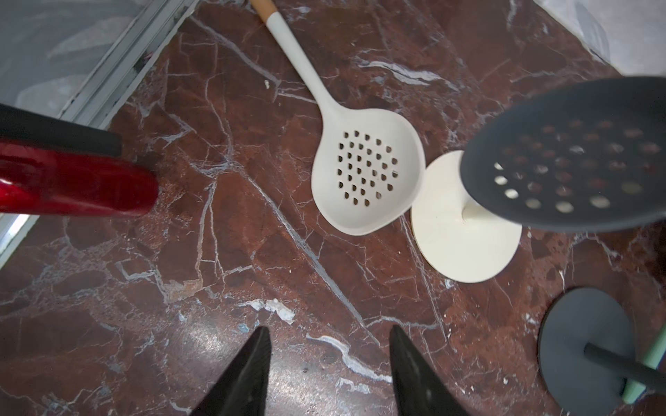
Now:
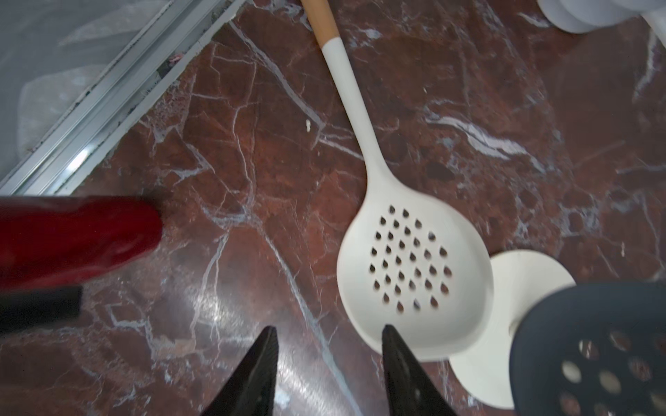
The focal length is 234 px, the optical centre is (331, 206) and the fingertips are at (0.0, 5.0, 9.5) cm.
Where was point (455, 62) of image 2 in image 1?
[371, 20]
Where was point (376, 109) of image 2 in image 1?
[319, 64]
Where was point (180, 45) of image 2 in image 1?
[150, 45]
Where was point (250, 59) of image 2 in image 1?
[211, 41]
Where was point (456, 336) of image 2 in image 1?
[405, 197]
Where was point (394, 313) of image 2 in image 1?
[363, 208]
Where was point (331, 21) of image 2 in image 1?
[269, 1]
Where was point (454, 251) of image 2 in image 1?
[397, 144]
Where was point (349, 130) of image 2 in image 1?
[300, 82]
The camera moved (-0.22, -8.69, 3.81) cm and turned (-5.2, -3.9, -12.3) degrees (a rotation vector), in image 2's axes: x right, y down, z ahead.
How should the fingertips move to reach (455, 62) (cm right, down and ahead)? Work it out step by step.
Same point in image 1: (371, 20)
Lens distortion: small, but non-square pixels can throw off triangulation
Depth ≈ 20.4 cm
Right of the camera ≈ 10.9 cm
Down from the camera ≈ -11.9 cm
Offset = (right, down, depth) - fingertips = (10.9, -11.9, 20.4) - (0.0, 5.0, 9.5) = (10.9, -16.9, 10.9) cm
If I closed now, would that point be between the fingertips? no
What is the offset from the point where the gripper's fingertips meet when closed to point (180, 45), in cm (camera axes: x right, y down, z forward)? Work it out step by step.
Same point in image 1: (150, 45)
Lens distortion: small
Without the rotation = (150, 45) rotated by (5.2, 3.9, 12.3) degrees = (203, -15)
Parallax in y = -15 - 45 = -60 px
Pixels from centre = -15 - 206 = -221 px
Depth = (focal length × move down - pixels from centre × move ahead) / parallax = (234 × (-8.69) - (-221) × 3.81) / (-60) = (-2033.46 - (-842.01)) / (-60) = -1191.45 / (-60) = 19.9 cm
Right of the camera ≈ -13.0 cm
Down from the camera ≈ -13.0 cm
Offset = (right, down, depth) - fingertips = (-13.0, -13.0, 19.9) - (0.0, 5.0, 9.5) = (-13.0, -18.0, 10.4) cm
If I closed now, would that point be between the fingertips? no
